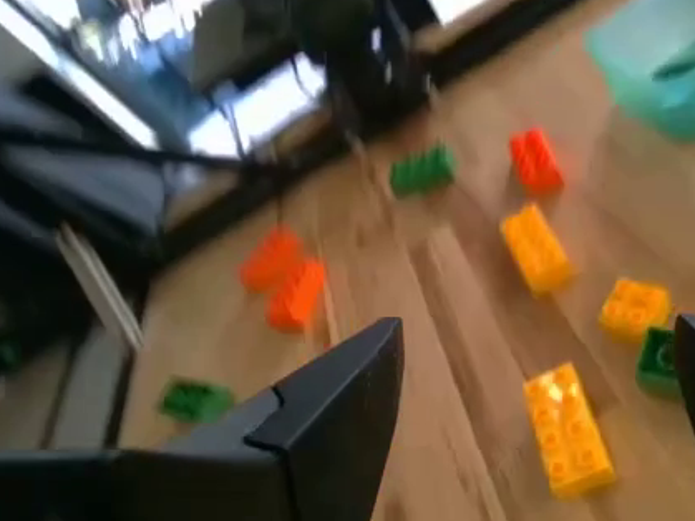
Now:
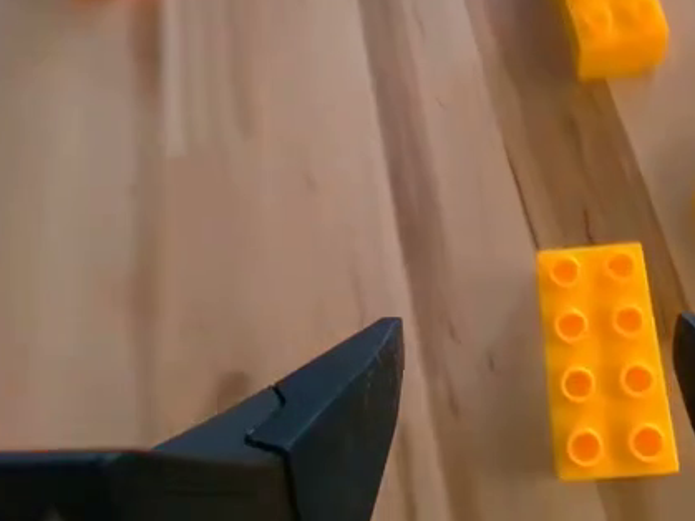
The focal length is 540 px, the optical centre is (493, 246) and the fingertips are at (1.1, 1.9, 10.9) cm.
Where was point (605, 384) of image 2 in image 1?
[562, 435]
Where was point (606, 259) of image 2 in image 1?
[554, 375]
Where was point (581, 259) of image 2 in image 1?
[542, 379]
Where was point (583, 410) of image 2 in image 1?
[554, 451]
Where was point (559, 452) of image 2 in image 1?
[548, 476]
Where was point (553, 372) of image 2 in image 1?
[539, 438]
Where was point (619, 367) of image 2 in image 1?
[567, 425]
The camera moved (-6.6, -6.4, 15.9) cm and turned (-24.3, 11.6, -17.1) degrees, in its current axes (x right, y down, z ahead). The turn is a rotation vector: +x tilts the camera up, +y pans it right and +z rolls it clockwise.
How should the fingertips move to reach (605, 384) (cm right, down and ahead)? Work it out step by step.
Same point in image 1: (562, 435)
Lens distortion: small
With the camera's turn undone = (562, 435) rotated by (24.3, -11.6, 17.1) degrees = (429, 196)
Disparity in y = 196 - 384 = -188 px
Pixels from centre = 196 - 246 = -50 px
Depth = (focal length · move down - pixels from centre · move ahead) / disparity = (540 · (-6.4) - (-50) · 15.9) / (-188) = (-3456 - (-795)) / (-188) = -2661 / (-188) = 14.2 cm
Right of the camera = (x - centre x) · depth / focal length = (605 - 493) · 14.2 / 540 = 2.9 cm
Down from the camera = (y - centre y) · depth / focal length = (384 - 246) · 14.2 / 540 = 3.6 cm
From the fingertips = (right, down, depth) - fingertips = (2.9, 3.6, 14.2) - (1.1, 1.9, 10.9) = (1.8, 1.7, 3.3) cm
Between the fingers? no
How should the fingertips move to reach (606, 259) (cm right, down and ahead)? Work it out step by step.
Same point in image 1: (554, 375)
Lens distortion: small
With the camera's turn undone = (554, 375) rotated by (24.3, -11.6, 17.1) degrees = (438, 141)
Disparity in x = 438 - 606 = -168 px
Pixels from centre = 438 - 493 = -55 px
Depth = (focal length · move right - pixels from centre · move ahead) / disparity = (540 · (-6.6) - (-55) · 15.9) / (-168) = (-3564 - (-874.5)) / (-168) = -2689.5 / (-168) = 16.0 cm
Right of the camera = (x - centre x) · depth / focal length = (606 - 493) · 16.0 / 540 = 3.3 cm
Down from the camera = (y - centre y) · depth / focal length = (259 - 246) · 16.0 / 540 = 0.4 cm
From the fingertips = (right, down, depth) - fingertips = (3.3, 0.4, 16.0) - (1.1, 1.9, 10.9) = (2.2, -1.5, 5.1) cm
Between the fingers? no
